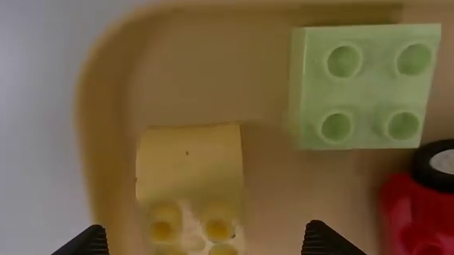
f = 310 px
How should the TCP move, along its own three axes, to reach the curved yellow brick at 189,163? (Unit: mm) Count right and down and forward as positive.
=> [-5, -23, 7]
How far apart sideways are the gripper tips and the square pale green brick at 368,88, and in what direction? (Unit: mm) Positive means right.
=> 41
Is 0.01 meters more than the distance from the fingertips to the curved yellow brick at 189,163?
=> no
